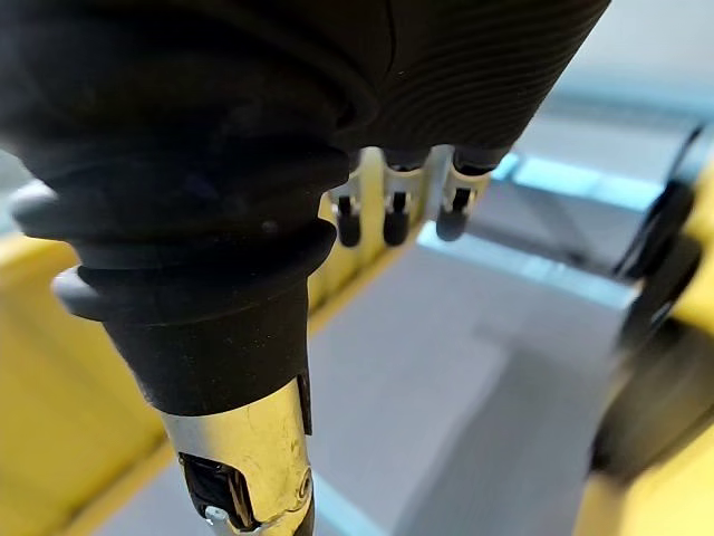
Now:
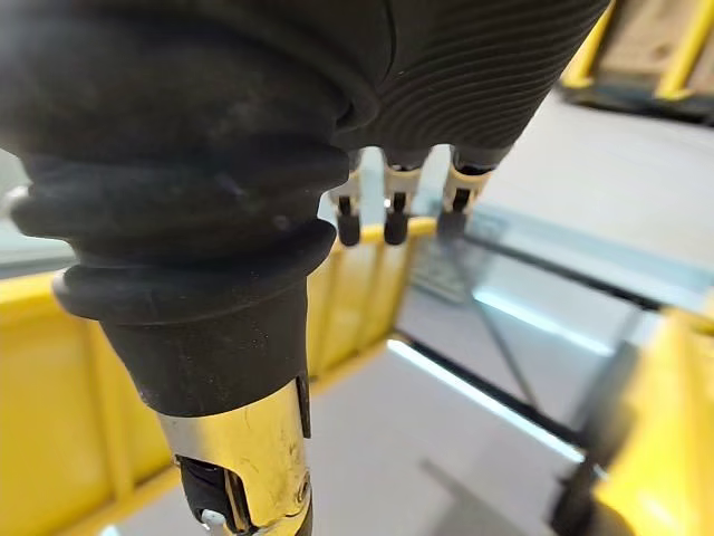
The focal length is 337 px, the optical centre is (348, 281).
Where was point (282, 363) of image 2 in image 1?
on the gripper
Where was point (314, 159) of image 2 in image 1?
on the gripper
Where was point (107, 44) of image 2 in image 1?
on the gripper
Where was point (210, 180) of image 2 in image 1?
on the gripper
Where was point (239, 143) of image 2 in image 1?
on the gripper
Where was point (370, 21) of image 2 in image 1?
on the gripper
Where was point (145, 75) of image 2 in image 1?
on the gripper
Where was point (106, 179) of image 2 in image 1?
on the gripper
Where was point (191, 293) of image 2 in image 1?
on the gripper
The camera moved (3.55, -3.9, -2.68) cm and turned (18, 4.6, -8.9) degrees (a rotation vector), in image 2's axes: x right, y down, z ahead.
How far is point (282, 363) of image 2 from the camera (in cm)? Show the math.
Same point in image 1: it moves with the camera, so can't triangulate
Depth by eye ≈ 7.1 cm
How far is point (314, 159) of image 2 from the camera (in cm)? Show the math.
Same point in image 1: it moves with the camera, so can't triangulate
Depth by eye ≈ 5.7 cm
